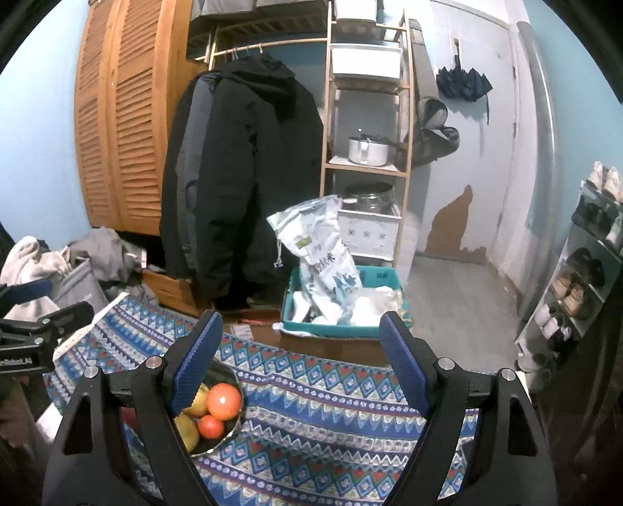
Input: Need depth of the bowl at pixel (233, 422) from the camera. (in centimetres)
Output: 32
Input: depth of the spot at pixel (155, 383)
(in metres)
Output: 0.06
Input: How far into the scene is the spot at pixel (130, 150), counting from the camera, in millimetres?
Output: 701
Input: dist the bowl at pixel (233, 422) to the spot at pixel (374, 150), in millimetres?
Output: 840
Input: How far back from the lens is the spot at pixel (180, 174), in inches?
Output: 25
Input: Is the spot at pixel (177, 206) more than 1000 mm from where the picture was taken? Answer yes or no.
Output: no
